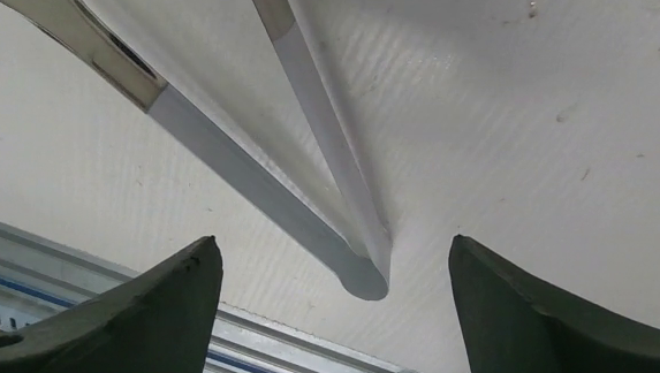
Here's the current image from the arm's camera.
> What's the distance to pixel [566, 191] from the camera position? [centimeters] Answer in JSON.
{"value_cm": 20.4}
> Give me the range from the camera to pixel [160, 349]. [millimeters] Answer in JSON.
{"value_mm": 100}
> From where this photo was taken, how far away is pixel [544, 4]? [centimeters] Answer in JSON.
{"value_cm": 16.0}
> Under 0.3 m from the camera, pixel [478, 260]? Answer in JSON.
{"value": true}
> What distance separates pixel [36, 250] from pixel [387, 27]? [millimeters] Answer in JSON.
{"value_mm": 238}
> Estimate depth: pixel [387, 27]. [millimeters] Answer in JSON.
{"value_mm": 174}
